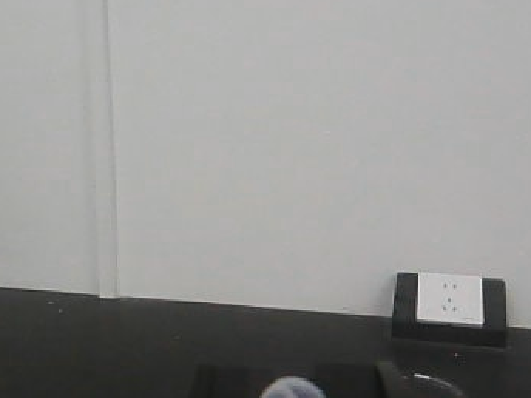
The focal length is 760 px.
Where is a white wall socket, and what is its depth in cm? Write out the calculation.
Location: (449, 300)
Opposite edges: (418, 297), (482, 301)
Apparent span = √((482 − 418)² + (301 − 297)²) = 64 px
Physical span ≈ 8.5 cm
Depth = focal length × physical span / apparent span = 760 × 8.5 / 64 = 100.9 cm
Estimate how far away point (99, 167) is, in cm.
111.4
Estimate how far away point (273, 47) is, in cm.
104.6
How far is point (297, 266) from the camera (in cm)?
110.2
